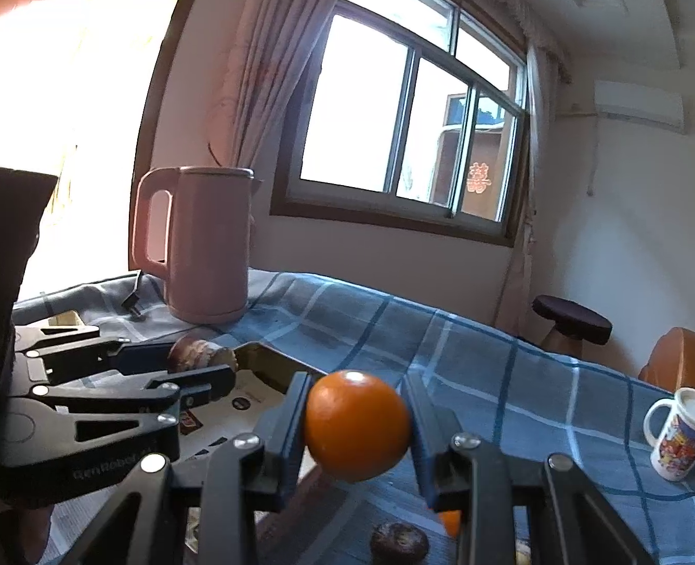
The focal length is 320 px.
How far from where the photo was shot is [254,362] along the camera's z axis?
0.327 meters

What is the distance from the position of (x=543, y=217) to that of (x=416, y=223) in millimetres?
1444

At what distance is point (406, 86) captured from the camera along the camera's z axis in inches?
55.59

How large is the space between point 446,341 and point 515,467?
0.377m

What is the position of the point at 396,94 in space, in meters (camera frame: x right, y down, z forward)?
(0.249, -0.981, 1.434)

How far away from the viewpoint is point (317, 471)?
0.587 feet

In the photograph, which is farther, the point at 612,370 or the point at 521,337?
the point at 521,337

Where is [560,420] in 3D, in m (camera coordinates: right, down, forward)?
(0.273, 0.173, 0.313)

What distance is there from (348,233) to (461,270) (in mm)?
921

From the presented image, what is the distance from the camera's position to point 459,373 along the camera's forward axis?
0.385m

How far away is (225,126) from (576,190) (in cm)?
247.4

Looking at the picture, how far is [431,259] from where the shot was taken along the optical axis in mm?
1785

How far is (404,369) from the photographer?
39.2cm

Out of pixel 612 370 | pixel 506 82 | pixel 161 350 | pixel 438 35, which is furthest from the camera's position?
pixel 506 82

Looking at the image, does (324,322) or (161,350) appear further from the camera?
(324,322)

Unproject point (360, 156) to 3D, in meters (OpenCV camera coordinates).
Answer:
(0.060, -0.609, 1.458)

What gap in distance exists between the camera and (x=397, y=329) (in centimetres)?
44.7

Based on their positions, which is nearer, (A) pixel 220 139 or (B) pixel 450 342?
(B) pixel 450 342

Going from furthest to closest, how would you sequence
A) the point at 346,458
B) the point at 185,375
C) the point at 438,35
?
the point at 438,35 → the point at 185,375 → the point at 346,458

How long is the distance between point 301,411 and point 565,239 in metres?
2.709

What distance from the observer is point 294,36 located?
88.1 cm

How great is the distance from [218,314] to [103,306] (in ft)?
0.643

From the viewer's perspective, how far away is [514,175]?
6.793 feet
